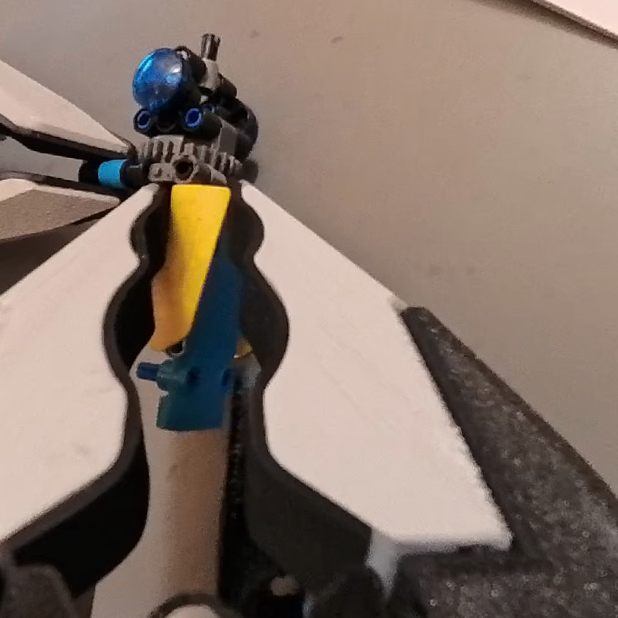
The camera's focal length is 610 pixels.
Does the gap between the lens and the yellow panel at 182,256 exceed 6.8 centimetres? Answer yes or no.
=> yes
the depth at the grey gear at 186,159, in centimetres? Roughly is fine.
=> 14 centimetres
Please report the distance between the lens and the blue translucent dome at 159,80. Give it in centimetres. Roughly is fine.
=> 14 centimetres
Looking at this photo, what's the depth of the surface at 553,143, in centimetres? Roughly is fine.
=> 14 centimetres
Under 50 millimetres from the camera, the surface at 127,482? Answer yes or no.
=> no
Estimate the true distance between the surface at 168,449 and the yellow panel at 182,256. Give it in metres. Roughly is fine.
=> 0.07 metres
